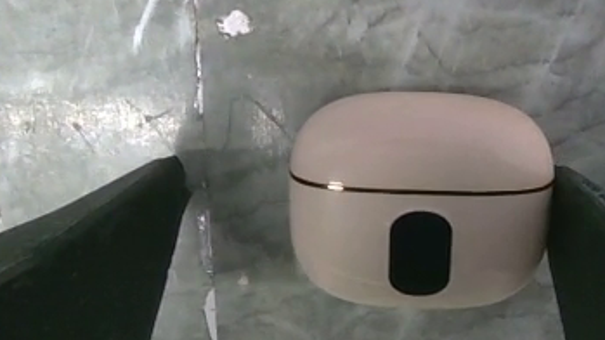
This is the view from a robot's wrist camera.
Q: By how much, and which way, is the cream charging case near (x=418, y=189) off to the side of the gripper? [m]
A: 0.012 to the right
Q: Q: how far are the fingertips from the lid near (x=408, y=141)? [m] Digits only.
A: 0.025
